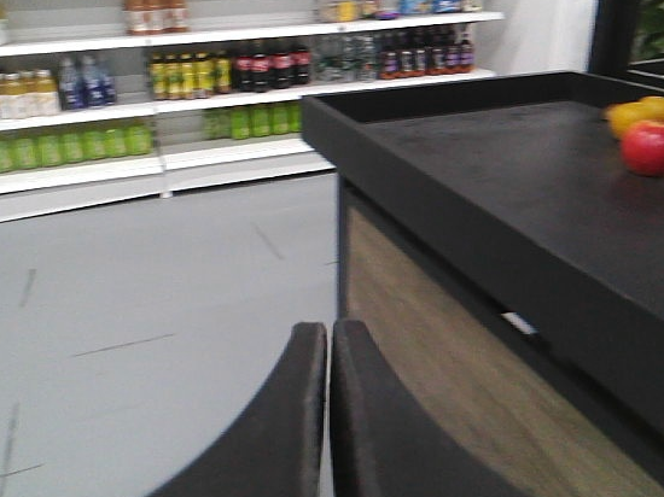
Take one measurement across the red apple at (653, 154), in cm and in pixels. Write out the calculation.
Actual size ≈ 8.7 cm
Edge pixels: (653, 121), (653, 175)
Size in pixels = 175 - 121 = 54 px
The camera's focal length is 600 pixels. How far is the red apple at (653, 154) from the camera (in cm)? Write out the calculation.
Depth = focal length · actual size / size in pixels = 600 · 8.7 / 54 = 96.7 cm
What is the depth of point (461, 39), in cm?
330.8
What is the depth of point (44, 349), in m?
1.759
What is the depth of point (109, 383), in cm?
160.3
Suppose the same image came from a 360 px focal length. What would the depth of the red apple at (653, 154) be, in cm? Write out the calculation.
Depth = focal length · actual size / size in pixels = 360 · 8.7 / 54 = 58.0 cm
